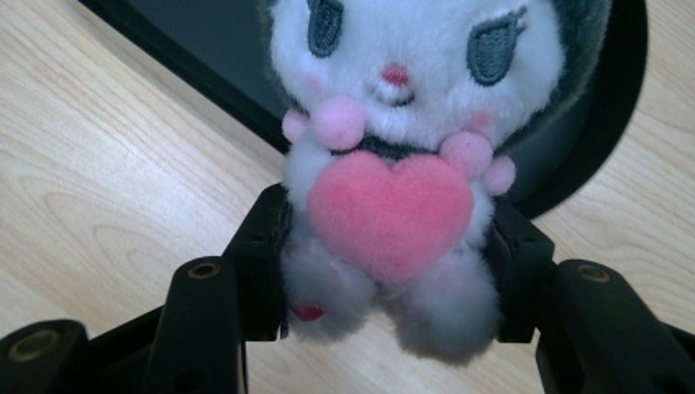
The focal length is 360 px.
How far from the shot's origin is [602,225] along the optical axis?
182mm

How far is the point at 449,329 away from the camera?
0.210ft

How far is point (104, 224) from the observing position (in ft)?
0.601

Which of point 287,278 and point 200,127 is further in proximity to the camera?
point 200,127

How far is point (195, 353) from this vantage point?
49 millimetres

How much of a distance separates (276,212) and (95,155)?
15.1cm

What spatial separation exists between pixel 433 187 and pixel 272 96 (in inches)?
5.31

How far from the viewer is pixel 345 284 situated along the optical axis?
0.215 feet

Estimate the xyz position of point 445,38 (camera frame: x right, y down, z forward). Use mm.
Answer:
(17, -27, 61)

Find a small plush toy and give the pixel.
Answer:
[394, 173]

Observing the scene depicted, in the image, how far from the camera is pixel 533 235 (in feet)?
0.241

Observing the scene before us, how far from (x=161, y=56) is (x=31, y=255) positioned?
124 mm

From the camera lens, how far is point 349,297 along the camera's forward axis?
0.066 m

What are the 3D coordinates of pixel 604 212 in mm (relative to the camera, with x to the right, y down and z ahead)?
(132, 8, 182)

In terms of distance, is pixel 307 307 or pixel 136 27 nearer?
pixel 307 307

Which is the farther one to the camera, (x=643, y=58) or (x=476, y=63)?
(x=643, y=58)

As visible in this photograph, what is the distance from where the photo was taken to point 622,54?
6.17 inches

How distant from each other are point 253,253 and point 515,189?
0.149 meters
